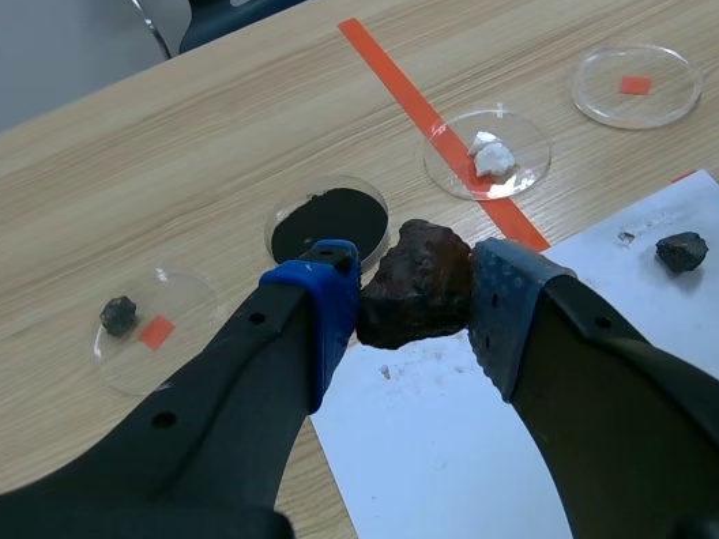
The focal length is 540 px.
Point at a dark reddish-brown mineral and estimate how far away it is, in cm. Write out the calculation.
Position in the image: (414, 298)
Edge pixels: (410, 342), (428, 222)
Size in the image = √((428 − 410)² + (342 − 222)²) = 121 px
True size ≈ 3.5 cm
Distance = focal length × true size ÷ size in the image = 540 × 3.5 ÷ 121 = 15.6 cm
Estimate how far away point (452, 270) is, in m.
0.15
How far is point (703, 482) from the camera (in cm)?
7.2
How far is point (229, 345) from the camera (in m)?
0.10
